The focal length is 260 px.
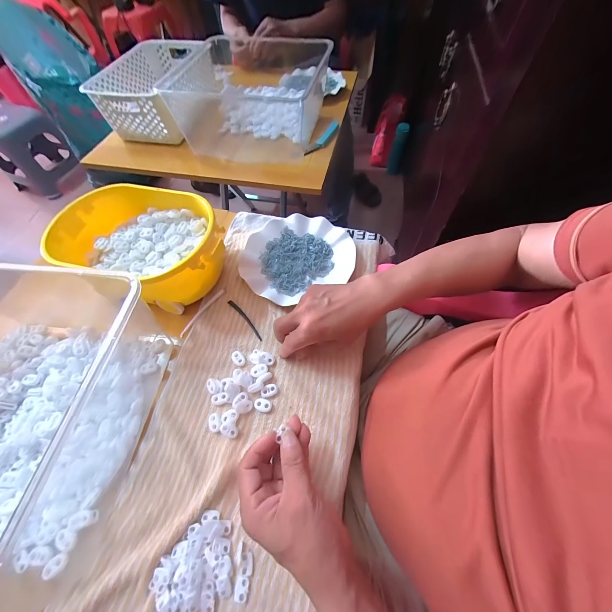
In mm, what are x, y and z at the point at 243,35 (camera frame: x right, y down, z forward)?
(-192, -824, 806)

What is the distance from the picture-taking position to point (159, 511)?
0.951 ft

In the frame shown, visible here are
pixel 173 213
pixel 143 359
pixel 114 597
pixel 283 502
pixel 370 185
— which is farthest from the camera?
pixel 370 185

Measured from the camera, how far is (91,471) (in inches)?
11.73

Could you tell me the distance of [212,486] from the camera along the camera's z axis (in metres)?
0.293

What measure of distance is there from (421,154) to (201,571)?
5.445 feet

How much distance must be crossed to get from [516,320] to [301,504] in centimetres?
26.2

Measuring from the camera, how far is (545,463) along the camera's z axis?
0.576 feet

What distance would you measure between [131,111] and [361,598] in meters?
0.894

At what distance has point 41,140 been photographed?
4.571 feet

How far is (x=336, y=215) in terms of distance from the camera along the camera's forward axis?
122.6 centimetres

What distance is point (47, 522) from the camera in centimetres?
27.9

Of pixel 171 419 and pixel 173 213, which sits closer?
pixel 171 419

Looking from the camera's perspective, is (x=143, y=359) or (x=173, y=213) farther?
(x=173, y=213)

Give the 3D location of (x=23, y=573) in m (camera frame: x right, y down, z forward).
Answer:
(-0.274, 0.260, 0.257)

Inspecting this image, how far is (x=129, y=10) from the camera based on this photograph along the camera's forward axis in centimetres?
139.4

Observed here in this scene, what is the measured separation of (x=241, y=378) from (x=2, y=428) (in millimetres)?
303

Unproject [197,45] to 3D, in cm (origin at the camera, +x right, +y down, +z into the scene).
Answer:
(-28.3, -68.2, 69.4)

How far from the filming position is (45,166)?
157.3 centimetres

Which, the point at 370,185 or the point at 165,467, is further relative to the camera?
the point at 370,185

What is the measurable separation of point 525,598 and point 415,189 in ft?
3.753

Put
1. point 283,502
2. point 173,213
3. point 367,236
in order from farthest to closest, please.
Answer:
point 367,236 → point 173,213 → point 283,502

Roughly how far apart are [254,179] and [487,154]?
43.0 centimetres
